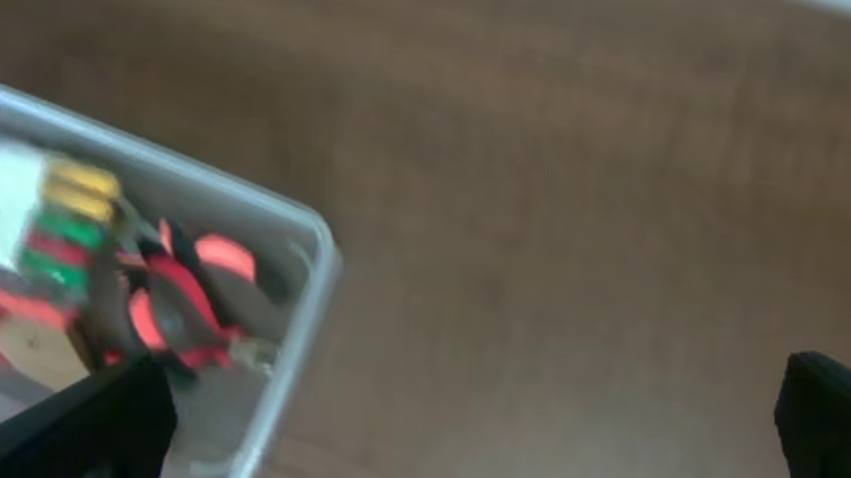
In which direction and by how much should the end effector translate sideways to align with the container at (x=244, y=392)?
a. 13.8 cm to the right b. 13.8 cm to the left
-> b
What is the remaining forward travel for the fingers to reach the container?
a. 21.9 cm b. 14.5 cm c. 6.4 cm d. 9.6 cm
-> a
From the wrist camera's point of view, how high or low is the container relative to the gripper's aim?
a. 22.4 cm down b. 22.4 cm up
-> a
